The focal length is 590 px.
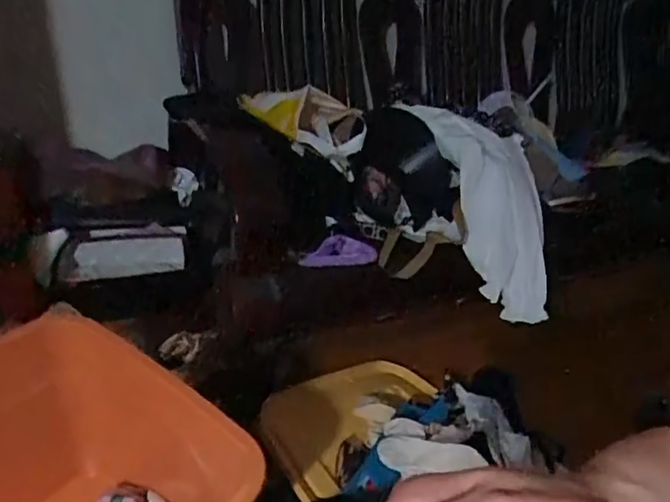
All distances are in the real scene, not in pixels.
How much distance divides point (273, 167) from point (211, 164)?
8.37 inches

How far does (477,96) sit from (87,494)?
60.78 inches

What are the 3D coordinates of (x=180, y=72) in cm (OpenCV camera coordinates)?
(-31.7, -36.7, 121.0)

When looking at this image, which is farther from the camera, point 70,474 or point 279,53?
point 279,53

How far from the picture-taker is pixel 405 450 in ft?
3.056

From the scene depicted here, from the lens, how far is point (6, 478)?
1.033 metres

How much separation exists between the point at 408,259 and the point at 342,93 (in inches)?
26.94

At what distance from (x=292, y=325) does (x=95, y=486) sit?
493 mm

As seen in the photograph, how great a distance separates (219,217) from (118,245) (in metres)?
0.284

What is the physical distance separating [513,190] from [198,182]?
72.2cm

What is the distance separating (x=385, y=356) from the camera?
1.349 meters

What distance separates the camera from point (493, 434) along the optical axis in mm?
1047

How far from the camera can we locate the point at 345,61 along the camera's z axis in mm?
1510

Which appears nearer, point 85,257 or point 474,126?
point 474,126

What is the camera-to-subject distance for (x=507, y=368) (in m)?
1.381

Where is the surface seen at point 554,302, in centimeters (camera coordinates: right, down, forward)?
(49.1, 11.4, 130.7)

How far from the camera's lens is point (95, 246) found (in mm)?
1504

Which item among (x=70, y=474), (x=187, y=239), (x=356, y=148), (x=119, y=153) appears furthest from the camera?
(x=187, y=239)

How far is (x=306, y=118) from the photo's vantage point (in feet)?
4.112

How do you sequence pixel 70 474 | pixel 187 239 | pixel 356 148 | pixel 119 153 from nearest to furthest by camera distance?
pixel 70 474 → pixel 356 148 → pixel 119 153 → pixel 187 239

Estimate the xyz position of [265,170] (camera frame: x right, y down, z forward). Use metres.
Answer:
(-0.141, -0.164, 1.196)

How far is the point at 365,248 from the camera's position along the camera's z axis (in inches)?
46.05

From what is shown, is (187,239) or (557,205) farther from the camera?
(187,239)
